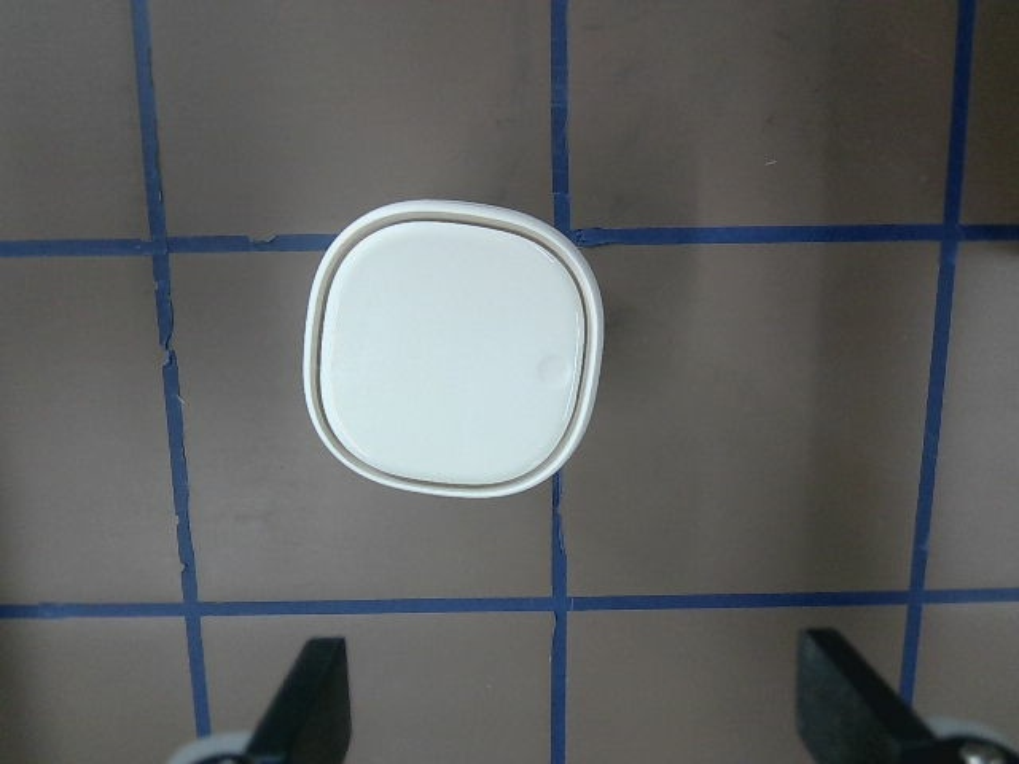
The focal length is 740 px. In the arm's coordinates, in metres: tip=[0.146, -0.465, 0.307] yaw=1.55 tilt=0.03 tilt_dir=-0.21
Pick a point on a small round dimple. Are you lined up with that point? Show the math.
Small round dimple: at (553, 370)
Spot straight below the gripper: (543, 468)
Offset right in the picture ≈ 0.004 m
Offset up in the picture ≈ 0.044 m
Picture right, in the arm's axes = (cos(yaw), sin(yaw)) = (cos(1.55), sin(1.55)) = (0.021, 1.000)
Picture up, in the arm's axes = (-sin(yaw), cos(yaw)) = (-1.000, 0.021)
Move = offset right · picture right + offset up · picture up = 0.004 · (0.021, 1.000) + 0.044 · (-1.000, 0.021) = (-0.044, 0.005) m
Goal = tip + move = (0.146, -0.465) + (-0.044, 0.005) = (0.102, -0.460) m
Distance to move = √((-0.044)² + 0.005²) = 0.044 m
Lined up (within 0.02 m)? 0.044 ≥ 0.02, so no
